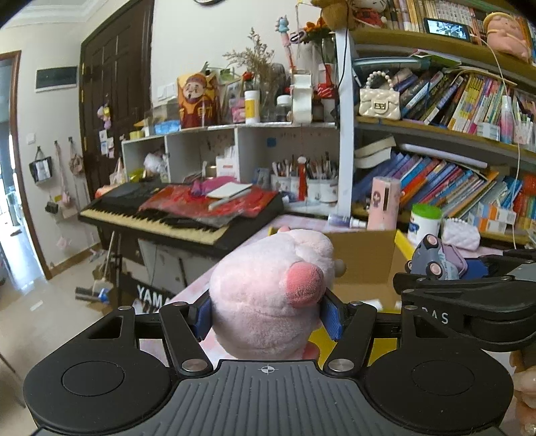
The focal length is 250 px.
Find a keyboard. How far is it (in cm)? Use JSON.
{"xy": [114, 211], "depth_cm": 89.9}
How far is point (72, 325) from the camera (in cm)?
120.2
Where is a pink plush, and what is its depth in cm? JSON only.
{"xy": [268, 286], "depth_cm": 11.1}
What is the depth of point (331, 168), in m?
0.928
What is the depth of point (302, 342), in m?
0.118
